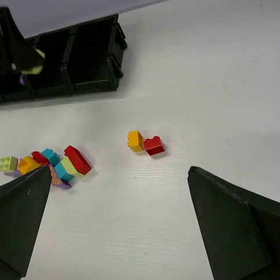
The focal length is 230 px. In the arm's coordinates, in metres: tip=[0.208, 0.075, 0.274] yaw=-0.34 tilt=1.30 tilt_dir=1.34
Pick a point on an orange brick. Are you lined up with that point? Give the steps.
Orange brick: at (135, 141)
Going straight down, the gripper lands at: (183, 215)
Gap right in the image ≈ -0.070 m
Gap up in the image ≈ 0.137 m
Image right, in the arm's axes = (cos(yaw), sin(yaw)) = (cos(-0.34), sin(-0.34)) = (0.943, -0.333)
Image up, in the arm's axes = (-sin(yaw), cos(yaw)) = (0.333, 0.943)
Move = gap right × image right + gap up × image up = -0.070 × (0.943, -0.333) + 0.137 × (0.333, 0.943) = (-0.020, 0.153) m
Goal = tip + move = (0.208, 0.075) + (-0.020, 0.153) = (0.188, 0.228) m
Length of the move = √((-0.020)² + 0.153²) = 0.154 m
Lined up (within 0.02 m)? 0.154 ≥ 0.02, so no
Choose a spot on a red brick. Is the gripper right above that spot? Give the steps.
Red brick: at (154, 145)
Going straight down, the gripper lands at: (183, 215)
Gap right in the image ≈ -0.034 m
Gap up in the image ≈ 0.121 m
Image right, in the arm's axes = (cos(yaw), sin(yaw)) = (cos(-0.34), sin(-0.34)) = (0.943, -0.333)
Image up, in the arm's axes = (-sin(yaw), cos(yaw)) = (0.333, 0.943)
Move = gap right × image right + gap up × image up = -0.034 × (0.943, -0.333) + 0.121 × (0.333, 0.943) = (0.008, 0.125) m
Goal = tip + move = (0.208, 0.075) + (0.008, 0.125) = (0.216, 0.200) m
Length of the move = √(0.008² + 0.125²) = 0.125 m
Lined up (within 0.02 m)? 0.125 ≥ 0.02, so no
